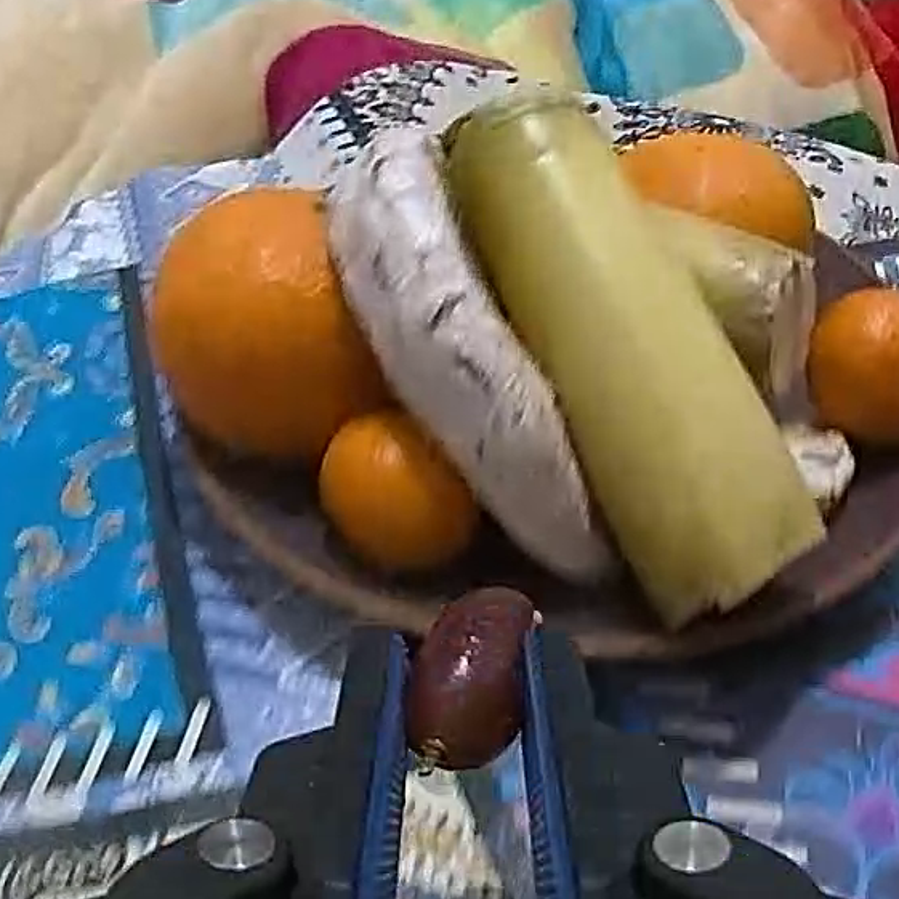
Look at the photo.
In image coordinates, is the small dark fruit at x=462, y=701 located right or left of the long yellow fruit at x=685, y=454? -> left
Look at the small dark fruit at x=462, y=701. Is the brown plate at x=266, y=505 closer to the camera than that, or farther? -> farther
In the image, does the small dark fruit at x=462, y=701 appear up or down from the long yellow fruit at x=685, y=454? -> down
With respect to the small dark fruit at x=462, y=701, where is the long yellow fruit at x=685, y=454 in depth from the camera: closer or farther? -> farther
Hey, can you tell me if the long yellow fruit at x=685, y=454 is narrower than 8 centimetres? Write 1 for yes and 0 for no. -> 1
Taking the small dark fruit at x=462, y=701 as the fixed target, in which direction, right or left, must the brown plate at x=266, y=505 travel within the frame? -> right
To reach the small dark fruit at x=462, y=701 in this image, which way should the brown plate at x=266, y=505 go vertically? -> down
